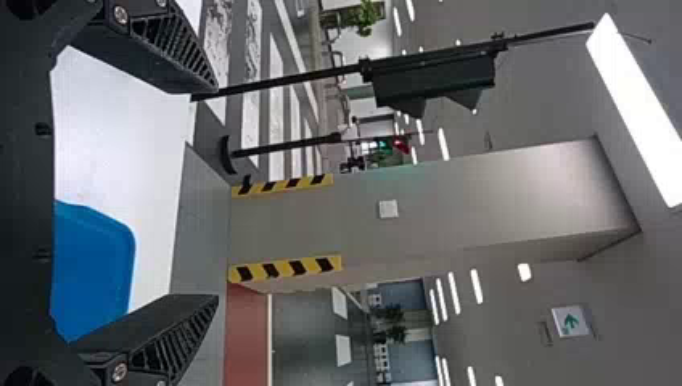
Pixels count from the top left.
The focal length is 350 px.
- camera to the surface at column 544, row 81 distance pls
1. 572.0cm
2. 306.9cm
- 2
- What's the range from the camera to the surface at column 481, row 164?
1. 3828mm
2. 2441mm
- 2
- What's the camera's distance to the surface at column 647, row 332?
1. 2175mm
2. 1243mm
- 1
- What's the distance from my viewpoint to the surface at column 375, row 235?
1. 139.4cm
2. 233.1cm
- 2
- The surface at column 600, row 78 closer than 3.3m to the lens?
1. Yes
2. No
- 1
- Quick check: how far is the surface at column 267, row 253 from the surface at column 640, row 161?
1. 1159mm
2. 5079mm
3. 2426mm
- 3
